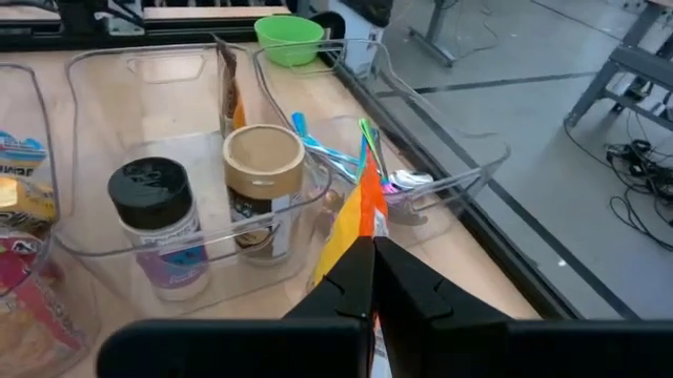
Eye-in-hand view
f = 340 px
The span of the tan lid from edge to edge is 52mm.
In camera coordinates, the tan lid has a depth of 247mm.
